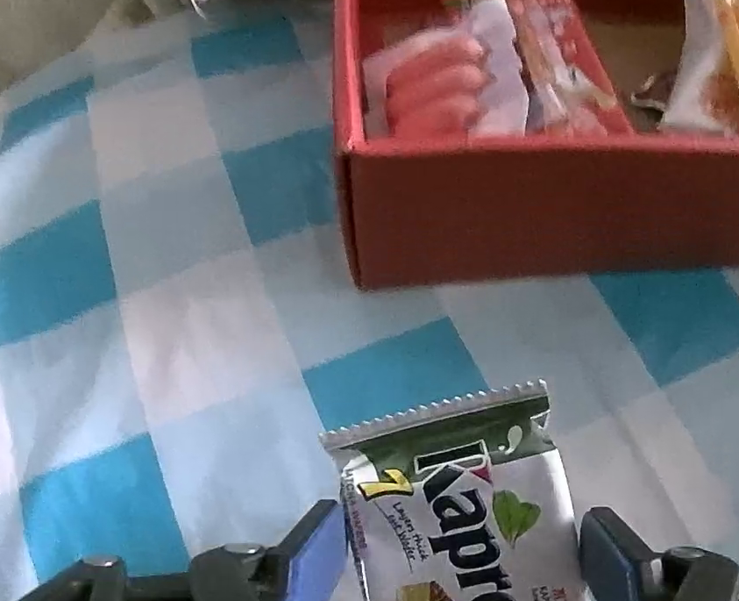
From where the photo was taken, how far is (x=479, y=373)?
0.702ft

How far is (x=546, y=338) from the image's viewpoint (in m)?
0.220

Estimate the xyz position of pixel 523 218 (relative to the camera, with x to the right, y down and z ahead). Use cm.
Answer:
(4.9, -2.7, 20.4)

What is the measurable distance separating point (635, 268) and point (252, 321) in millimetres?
141

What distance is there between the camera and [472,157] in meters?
0.181

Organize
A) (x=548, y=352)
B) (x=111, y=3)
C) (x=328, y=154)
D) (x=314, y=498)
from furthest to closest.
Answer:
(x=111, y=3) > (x=328, y=154) > (x=548, y=352) > (x=314, y=498)

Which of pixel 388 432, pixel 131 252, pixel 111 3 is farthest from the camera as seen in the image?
pixel 111 3

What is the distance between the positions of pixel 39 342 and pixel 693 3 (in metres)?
0.317

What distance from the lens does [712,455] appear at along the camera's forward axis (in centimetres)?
19.4

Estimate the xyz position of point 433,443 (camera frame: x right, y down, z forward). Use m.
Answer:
(0.015, 0.034, 0.152)

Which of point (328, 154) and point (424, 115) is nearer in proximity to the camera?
point (424, 115)

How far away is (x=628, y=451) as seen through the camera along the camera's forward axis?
0.644ft

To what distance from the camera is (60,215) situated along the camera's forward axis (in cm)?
25.9

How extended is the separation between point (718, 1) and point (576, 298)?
0.492ft

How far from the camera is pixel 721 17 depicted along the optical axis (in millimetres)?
231

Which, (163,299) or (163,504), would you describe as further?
(163,299)

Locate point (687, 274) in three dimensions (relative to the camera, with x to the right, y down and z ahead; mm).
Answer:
(122, -12, 232)

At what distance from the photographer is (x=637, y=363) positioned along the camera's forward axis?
213mm

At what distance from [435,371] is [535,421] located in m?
0.067

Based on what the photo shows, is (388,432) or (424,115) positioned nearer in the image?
(388,432)

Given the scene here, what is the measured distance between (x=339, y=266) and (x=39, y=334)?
0.119 meters

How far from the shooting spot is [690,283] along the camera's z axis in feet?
0.753
